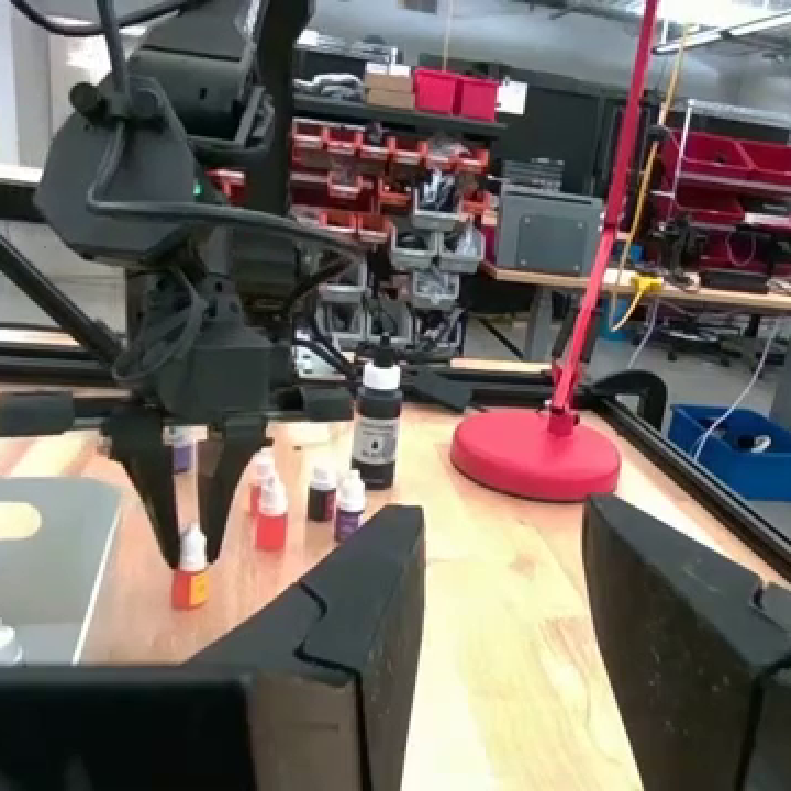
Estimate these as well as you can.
After a quarter turn clockwise, is the taller black bottle at (379,425) above or below the small orange bottle at (187,570)?
below
Using column numbers that increase to the right, is the column of the small orange bottle at (187,570) the bigger number compared with the taller black bottle at (379,425)?
no
